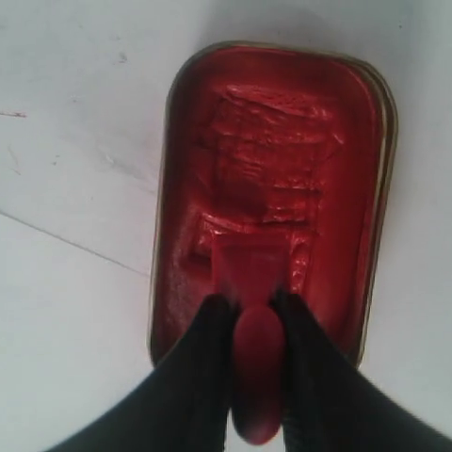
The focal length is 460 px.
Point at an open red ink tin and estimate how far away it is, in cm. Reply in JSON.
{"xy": [332, 113], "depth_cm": 17.2}
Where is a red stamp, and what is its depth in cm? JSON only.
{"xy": [252, 273], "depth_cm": 11.6}
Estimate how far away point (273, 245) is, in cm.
12.3
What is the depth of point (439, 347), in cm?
20.8
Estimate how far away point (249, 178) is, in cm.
17.6
